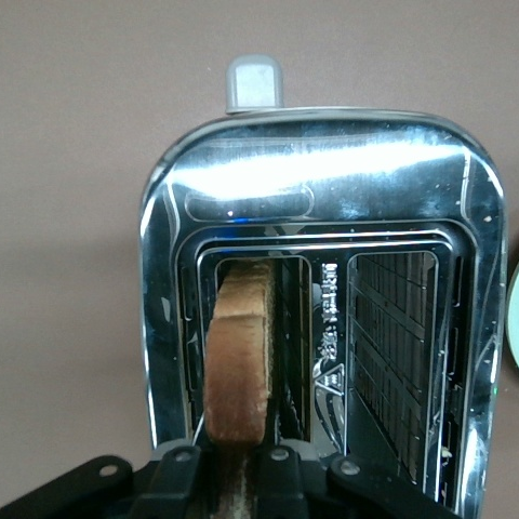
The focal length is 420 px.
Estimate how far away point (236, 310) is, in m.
0.145
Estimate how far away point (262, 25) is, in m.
0.310
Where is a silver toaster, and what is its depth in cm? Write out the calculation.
Location: (373, 205)
Edges: (143, 291), (502, 320)
Size in the image = √((502 - 143)² + (320 - 291)²) = 360 px
Physical size ≈ 14.6 cm
Distance from the camera = focal length · physical size / size in the image = 420 · 14.6 / 360 = 17.0 cm
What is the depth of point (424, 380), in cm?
17.9
